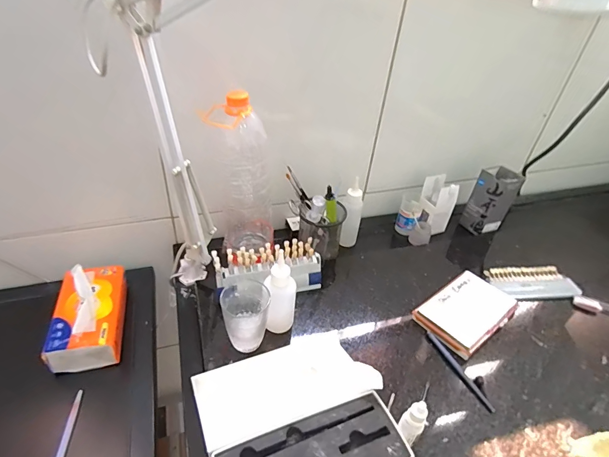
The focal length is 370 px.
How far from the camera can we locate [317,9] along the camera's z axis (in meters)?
0.835

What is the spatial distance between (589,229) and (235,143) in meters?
0.927

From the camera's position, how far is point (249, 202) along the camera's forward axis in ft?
1.969

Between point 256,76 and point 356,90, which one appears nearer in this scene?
point 256,76

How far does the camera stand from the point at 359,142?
115.3cm

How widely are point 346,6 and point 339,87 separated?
19.9cm

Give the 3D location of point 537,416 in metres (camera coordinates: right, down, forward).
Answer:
(0.293, 0.239, 0.501)

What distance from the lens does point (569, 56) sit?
0.775 m

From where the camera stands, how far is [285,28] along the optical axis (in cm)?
81.4

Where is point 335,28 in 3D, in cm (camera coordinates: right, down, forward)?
(7.2, -48.1, 90.1)

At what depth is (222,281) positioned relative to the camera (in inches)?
22.88

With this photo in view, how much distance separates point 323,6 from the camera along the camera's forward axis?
0.840 metres

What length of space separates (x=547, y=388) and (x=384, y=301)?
238 mm

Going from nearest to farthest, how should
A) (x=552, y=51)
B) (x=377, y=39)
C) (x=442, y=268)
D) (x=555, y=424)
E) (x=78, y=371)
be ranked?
(x=555, y=424) → (x=78, y=371) → (x=442, y=268) → (x=552, y=51) → (x=377, y=39)

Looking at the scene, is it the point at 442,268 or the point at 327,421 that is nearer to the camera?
the point at 327,421

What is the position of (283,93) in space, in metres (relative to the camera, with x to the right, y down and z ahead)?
(-0.057, -0.342, 0.938)

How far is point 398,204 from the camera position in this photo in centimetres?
79.5

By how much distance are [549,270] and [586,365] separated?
19.3cm

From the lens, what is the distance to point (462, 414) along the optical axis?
1.605 feet

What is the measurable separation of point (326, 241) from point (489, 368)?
1.051 ft

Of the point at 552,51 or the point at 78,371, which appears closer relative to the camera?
the point at 78,371

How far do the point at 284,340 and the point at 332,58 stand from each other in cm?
72.8

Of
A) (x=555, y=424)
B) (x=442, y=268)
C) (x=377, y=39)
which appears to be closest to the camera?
(x=555, y=424)
